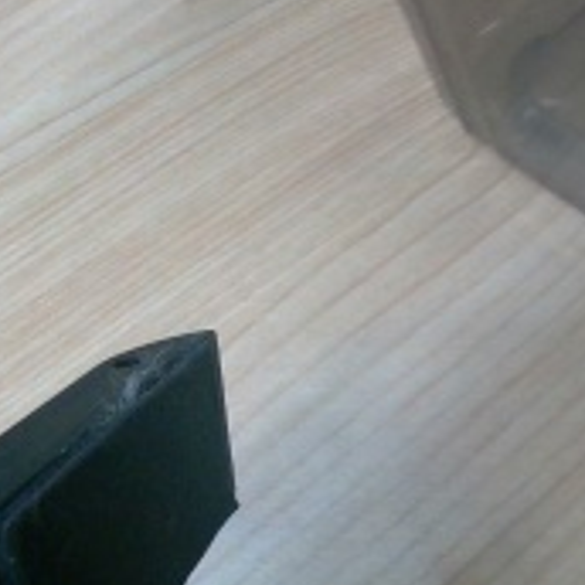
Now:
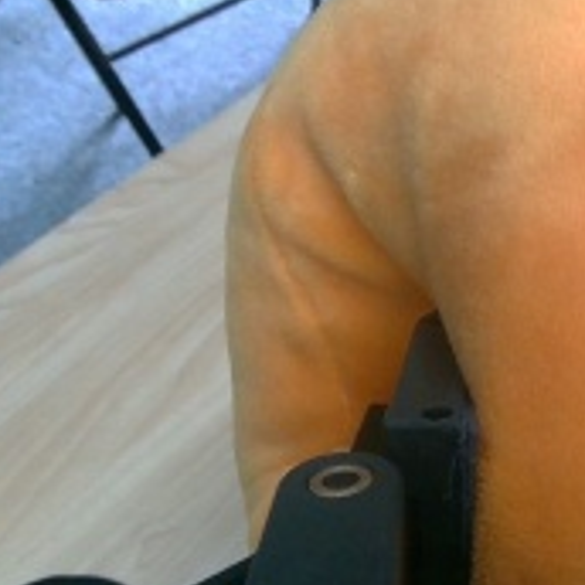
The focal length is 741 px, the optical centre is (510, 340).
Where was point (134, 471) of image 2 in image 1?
out of view
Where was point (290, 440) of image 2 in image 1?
out of view
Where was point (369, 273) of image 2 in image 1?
out of view
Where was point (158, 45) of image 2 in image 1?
out of view
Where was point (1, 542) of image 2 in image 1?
out of view
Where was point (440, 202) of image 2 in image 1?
out of view
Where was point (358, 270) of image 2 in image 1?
out of view
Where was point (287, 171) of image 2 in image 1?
out of view
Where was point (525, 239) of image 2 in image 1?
out of view
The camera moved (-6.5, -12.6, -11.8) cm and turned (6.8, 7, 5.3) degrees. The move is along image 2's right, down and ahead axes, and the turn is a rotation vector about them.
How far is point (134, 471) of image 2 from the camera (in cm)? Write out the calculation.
Match in image 1: out of view, so can't triangulate
Depth ≈ 32.8 cm
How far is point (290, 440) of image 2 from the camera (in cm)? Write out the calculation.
Match in image 1: out of view, so can't triangulate
Depth ≈ 12.1 cm
